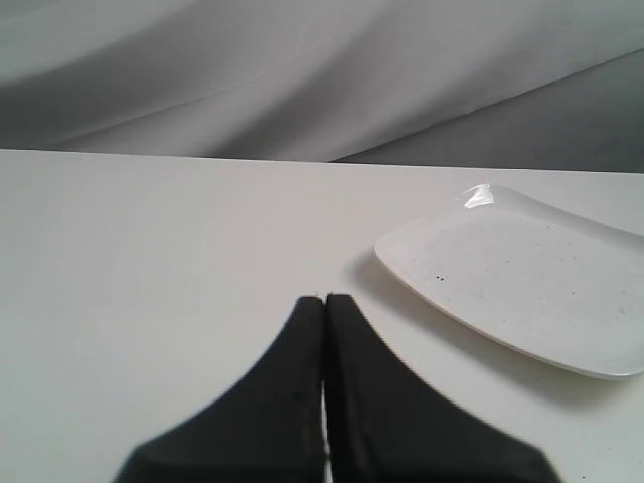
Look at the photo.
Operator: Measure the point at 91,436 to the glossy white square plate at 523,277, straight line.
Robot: 35.3 centimeters
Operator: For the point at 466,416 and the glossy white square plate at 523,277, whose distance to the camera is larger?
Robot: The glossy white square plate at 523,277
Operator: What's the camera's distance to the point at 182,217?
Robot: 52.6 centimeters
